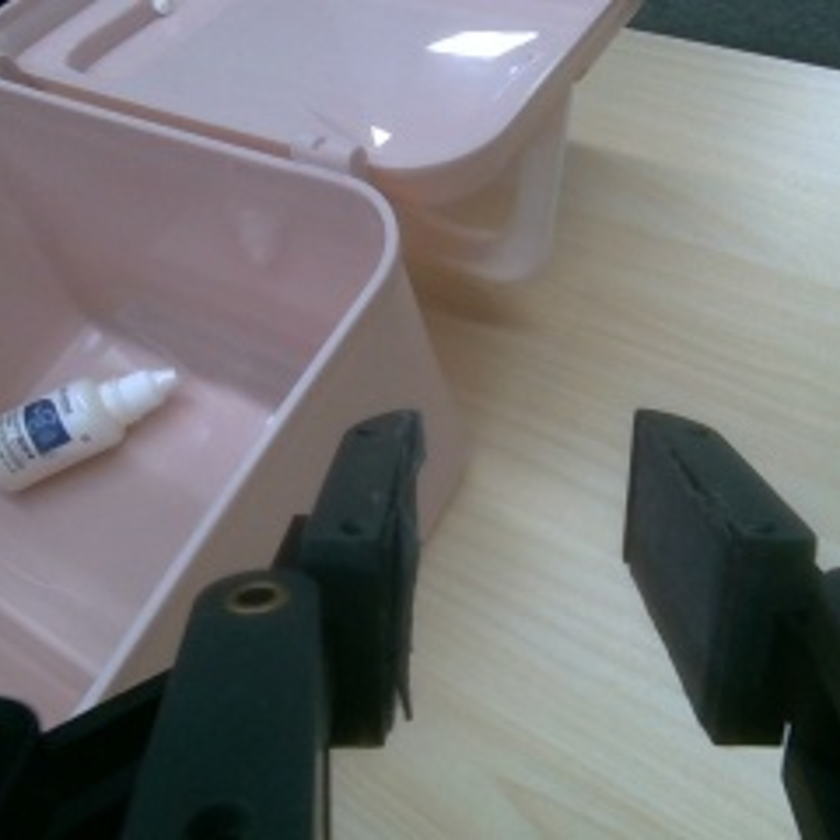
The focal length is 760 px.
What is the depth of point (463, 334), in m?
0.316
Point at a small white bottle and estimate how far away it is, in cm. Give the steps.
Position in the image: (64, 425)
Edge pixels: (64, 390), (92, 453)
Apparent size = sqrt((92 - 64)^2 + (453 - 390)^2) = 69 px
Real size ≈ 2.8 cm
Depth = focal length * real size / apparent size = 760 * 2.8 / 69 = 30.8 cm
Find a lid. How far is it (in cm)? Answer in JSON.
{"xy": [407, 78], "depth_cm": 24.7}
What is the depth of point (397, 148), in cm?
22.8
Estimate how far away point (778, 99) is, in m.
0.344
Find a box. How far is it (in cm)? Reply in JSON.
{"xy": [26, 236], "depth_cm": 31.9}
